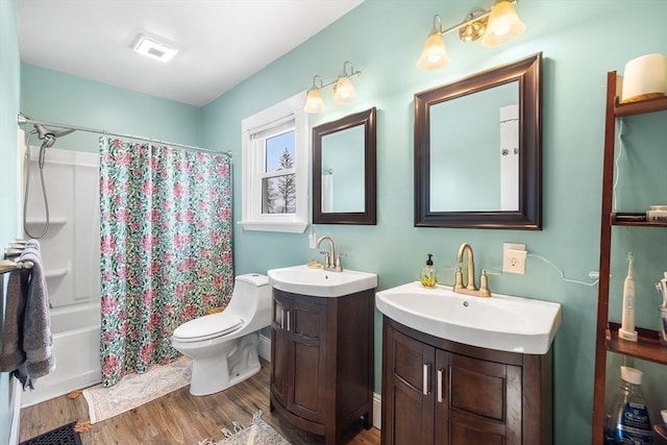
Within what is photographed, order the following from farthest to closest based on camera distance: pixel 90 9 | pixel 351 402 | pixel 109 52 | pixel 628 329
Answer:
1. pixel 109 52
2. pixel 90 9
3. pixel 351 402
4. pixel 628 329

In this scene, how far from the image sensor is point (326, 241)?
7.12 feet

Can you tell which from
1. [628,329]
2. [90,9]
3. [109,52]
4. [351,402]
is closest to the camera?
[628,329]

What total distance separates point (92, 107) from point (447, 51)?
3.26m

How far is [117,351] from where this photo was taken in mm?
2287

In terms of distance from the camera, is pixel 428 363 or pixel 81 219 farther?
pixel 81 219

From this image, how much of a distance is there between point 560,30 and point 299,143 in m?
1.64

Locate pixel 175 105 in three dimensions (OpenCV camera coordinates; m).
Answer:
(-1.83, -1.35, 3.45)

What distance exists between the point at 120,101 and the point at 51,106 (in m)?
0.55

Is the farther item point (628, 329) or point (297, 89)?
point (297, 89)

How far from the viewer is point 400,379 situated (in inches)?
48.6

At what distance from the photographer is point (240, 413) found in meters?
1.92

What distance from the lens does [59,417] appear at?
74.3 inches

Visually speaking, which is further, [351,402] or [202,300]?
[202,300]

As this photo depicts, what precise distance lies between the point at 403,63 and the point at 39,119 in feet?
10.4

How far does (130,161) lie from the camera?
2.43 metres

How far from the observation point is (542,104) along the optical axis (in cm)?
124

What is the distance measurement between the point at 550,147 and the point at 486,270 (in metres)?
0.59

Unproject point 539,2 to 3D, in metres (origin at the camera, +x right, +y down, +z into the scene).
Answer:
(0.87, -0.93, 1.25)

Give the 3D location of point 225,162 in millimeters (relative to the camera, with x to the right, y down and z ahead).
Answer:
(-1115, -625, 3076)

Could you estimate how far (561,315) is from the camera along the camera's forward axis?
3.91ft

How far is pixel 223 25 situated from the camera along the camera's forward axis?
2.10 m

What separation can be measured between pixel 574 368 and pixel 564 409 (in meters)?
0.18
